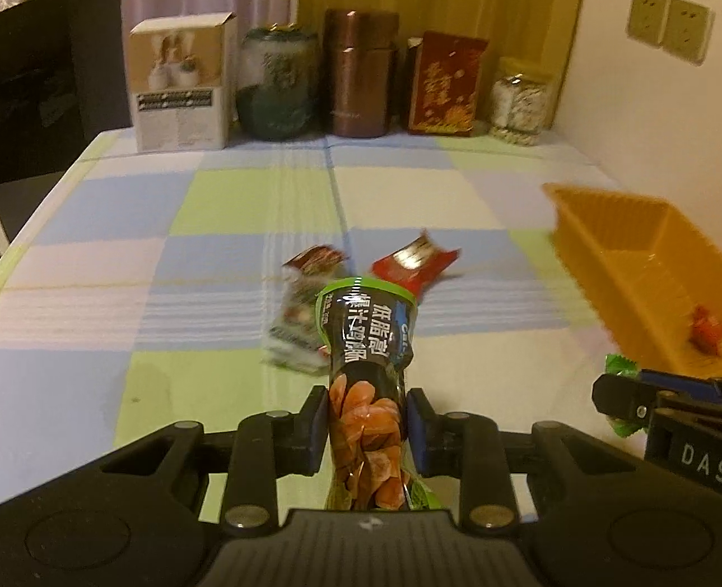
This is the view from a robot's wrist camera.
Looking at the long black-and-green snack pack at pixel (367, 355) and the surface at (679, 88), what sits nearer the lens is the long black-and-green snack pack at pixel (367, 355).
The distance from the camera to the surface at (535, 327) is 13 inches.
For the surface at (553, 115) versus the surface at (86, 372), closer to the camera is the surface at (86, 372).
